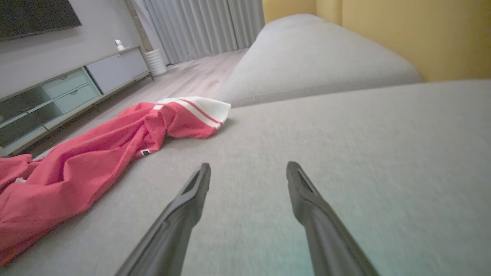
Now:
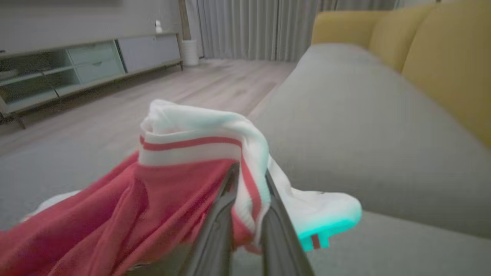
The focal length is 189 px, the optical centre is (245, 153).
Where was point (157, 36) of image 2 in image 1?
[121, 54]
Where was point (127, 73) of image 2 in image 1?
[103, 94]
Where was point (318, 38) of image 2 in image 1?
[270, 16]
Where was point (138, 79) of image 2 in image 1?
[115, 99]
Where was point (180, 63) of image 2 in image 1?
[149, 74]
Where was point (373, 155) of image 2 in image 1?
[306, 74]
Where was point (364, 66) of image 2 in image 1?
[307, 26]
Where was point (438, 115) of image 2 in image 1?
[359, 41]
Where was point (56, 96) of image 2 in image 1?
[45, 130]
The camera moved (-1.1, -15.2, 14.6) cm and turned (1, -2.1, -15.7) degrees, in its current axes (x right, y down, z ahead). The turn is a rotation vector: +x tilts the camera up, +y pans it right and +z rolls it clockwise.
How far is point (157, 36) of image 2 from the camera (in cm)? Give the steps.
Match in image 1: (121, 54)
Lens distortion: small
Without the rotation = (121, 54) rotated by (-1, 2.1, 15.7) degrees = (161, 32)
Parallax in x = 161 - 157 = 4 px, too small to triangulate
Depth by eye ≈ 218.6 cm
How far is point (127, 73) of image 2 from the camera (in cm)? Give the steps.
Match in image 1: (103, 94)
Lens distortion: small
Without the rotation = (103, 94) rotated by (-1, 2.1, 15.7) degrees = (134, 65)
Parallax in y = 65 - 73 = -8 px, too small to triangulate
Depth by eye ≈ 195.1 cm
